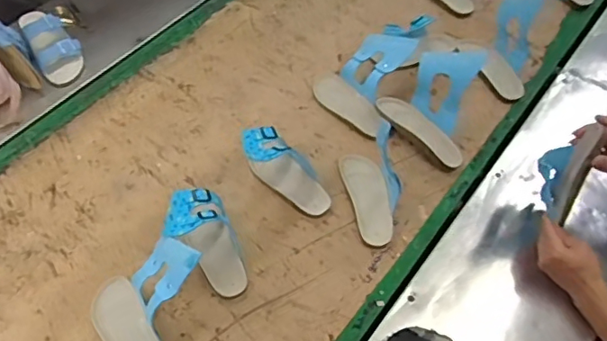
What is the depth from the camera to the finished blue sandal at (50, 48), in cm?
122.0
